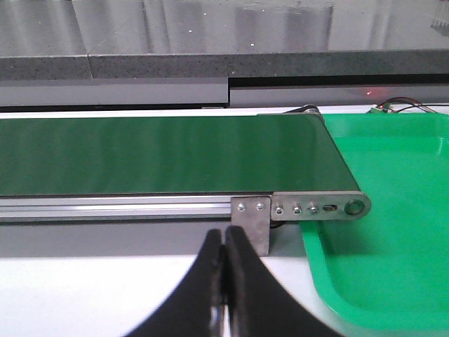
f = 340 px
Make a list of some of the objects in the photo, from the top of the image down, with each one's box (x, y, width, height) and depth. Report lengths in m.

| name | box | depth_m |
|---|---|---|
| green tray | [302, 114, 147, 216] | 0.302 |
| green conveyor belt | [0, 114, 358, 82] | 0.340 |

